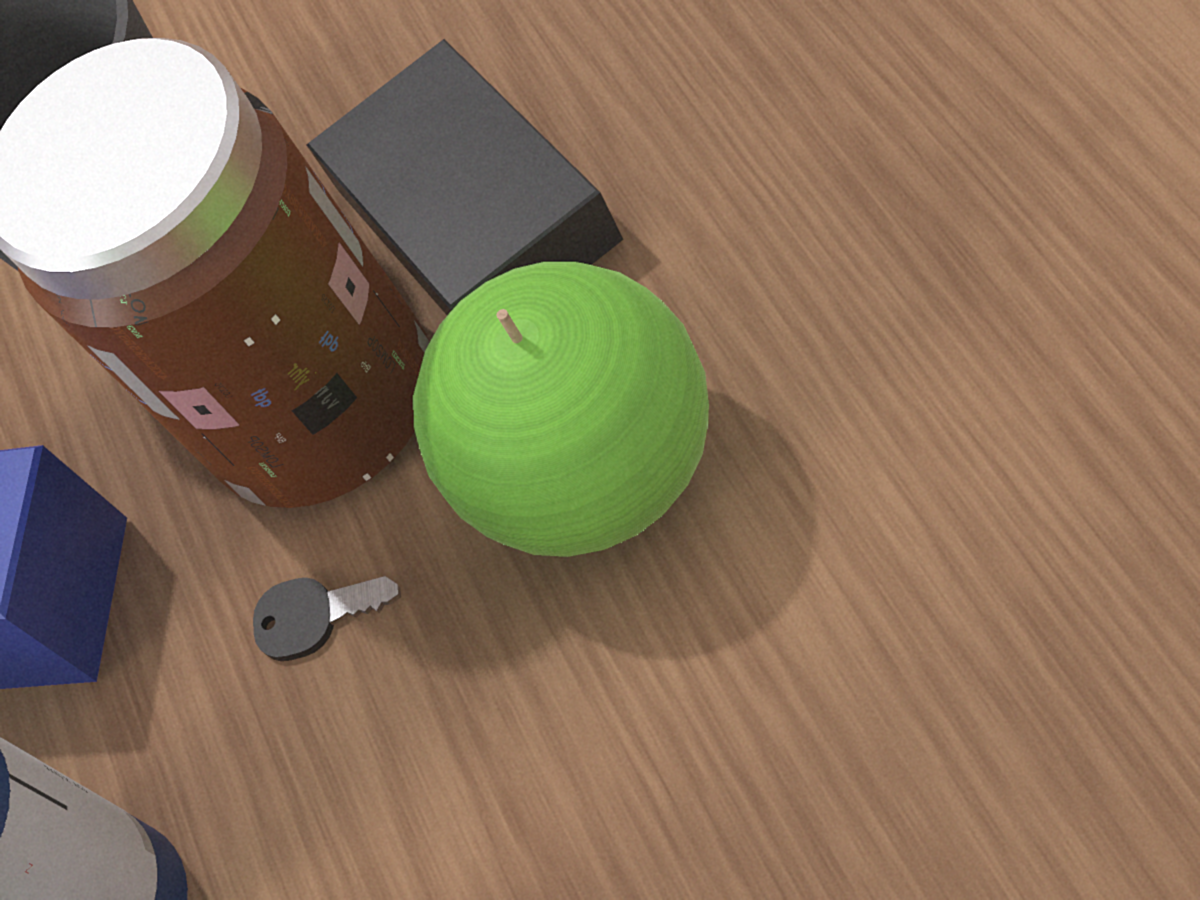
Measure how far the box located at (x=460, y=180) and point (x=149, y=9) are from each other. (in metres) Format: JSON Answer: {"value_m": 0.168}
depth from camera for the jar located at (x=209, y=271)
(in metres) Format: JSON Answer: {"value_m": 0.386}
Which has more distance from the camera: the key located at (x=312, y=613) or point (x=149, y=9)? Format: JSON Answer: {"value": "point (x=149, y=9)"}
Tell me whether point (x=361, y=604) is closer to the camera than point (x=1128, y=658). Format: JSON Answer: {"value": false}
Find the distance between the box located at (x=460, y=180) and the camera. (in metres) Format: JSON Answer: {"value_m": 0.478}
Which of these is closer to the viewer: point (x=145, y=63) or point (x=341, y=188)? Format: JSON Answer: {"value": "point (x=145, y=63)"}
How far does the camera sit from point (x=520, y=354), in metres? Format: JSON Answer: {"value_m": 0.394}
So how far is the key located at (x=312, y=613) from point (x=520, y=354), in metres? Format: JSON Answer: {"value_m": 0.101}
